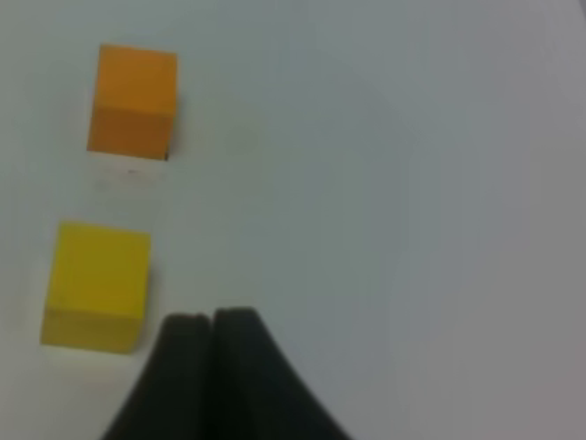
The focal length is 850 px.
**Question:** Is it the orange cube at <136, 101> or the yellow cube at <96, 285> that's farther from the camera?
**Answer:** The orange cube.

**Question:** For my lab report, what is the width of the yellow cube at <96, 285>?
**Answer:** About 42 mm.

